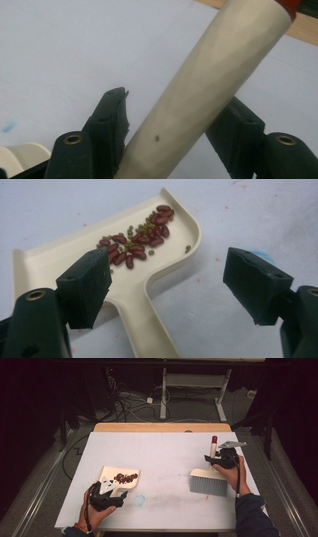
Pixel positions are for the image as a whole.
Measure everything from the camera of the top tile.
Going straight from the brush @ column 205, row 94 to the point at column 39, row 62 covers 20.9 cm.
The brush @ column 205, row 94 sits 7.6 cm from the camera.
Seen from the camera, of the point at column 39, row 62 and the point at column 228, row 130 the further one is the point at column 39, row 62.
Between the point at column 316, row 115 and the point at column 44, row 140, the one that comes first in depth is the point at column 44, row 140.
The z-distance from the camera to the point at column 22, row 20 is 26.0 cm.
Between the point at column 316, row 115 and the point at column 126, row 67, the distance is 19.3 cm.
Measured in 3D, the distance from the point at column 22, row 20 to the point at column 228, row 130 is 28.7 cm.
